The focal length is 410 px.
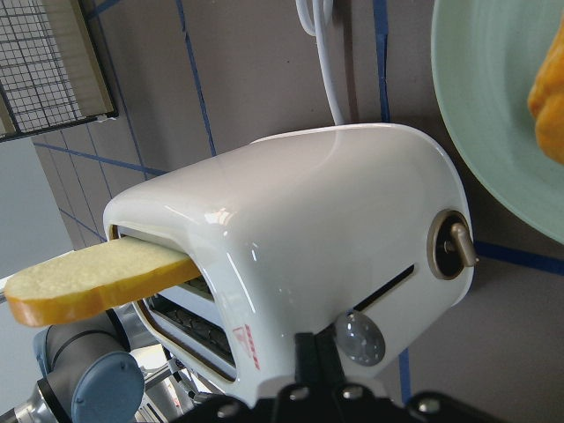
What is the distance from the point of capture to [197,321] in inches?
10.82

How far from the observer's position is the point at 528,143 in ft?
0.693

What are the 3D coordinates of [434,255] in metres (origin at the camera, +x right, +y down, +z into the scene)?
(0.078, 0.024, 0.215)

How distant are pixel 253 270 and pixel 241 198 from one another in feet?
0.127

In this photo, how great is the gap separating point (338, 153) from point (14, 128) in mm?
586

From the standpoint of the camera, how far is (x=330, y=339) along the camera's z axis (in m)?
0.151

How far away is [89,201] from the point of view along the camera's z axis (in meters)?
1.076

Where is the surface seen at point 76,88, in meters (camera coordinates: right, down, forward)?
(-0.371, -0.212, 0.714)

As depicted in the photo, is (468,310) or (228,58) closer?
(468,310)

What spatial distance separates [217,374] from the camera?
240 millimetres

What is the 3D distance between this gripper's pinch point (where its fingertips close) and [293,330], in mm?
15

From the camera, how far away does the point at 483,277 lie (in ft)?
0.878

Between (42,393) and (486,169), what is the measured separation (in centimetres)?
66.1

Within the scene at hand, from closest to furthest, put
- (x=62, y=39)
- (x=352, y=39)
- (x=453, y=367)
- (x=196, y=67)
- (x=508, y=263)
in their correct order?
(x=508, y=263)
(x=352, y=39)
(x=453, y=367)
(x=196, y=67)
(x=62, y=39)

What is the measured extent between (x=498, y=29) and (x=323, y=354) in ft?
0.587

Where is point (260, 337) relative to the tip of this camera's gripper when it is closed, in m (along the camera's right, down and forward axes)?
(-0.022, -0.006, 0.011)

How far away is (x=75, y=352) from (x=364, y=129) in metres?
0.620

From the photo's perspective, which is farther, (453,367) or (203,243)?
(453,367)

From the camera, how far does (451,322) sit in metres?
0.301

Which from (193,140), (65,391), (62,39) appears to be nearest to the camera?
(193,140)

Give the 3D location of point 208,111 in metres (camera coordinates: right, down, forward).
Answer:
(-0.088, -0.109, 0.454)

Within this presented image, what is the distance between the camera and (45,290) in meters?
0.202

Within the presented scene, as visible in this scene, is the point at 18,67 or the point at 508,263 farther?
the point at 18,67

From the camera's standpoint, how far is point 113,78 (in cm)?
63.1

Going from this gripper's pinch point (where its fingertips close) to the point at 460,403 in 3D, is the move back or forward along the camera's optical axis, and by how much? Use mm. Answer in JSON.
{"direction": "back", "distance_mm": 52}

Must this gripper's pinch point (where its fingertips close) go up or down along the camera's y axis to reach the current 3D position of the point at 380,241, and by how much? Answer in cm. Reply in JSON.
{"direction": "up", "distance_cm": 4.5}

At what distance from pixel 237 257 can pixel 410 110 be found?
0.162 meters
